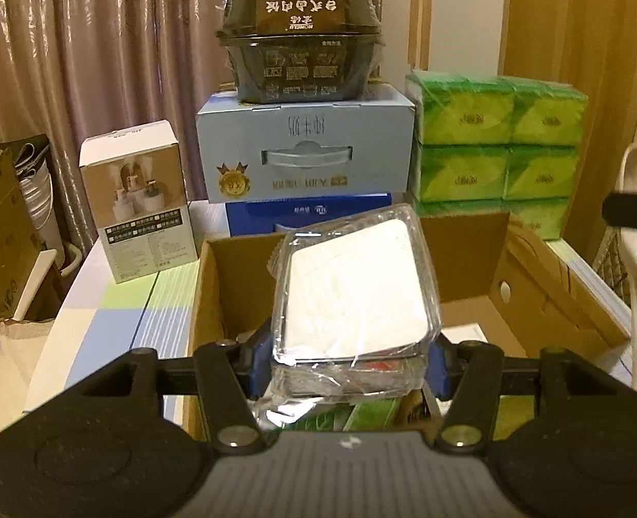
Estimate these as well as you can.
(1) Can the camera see the cardboard box right now? Reply YES or NO.
Solution: YES
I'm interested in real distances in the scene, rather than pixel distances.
(2) What's the length of the vector from pixel x=112, y=38 to pixel x=64, y=251? Tell me briefly.
Solution: Roughly 0.936m.
(3) Estimate depth: pixel x=310, y=371. Tell me briefly.
Solution: 0.126m from the camera.
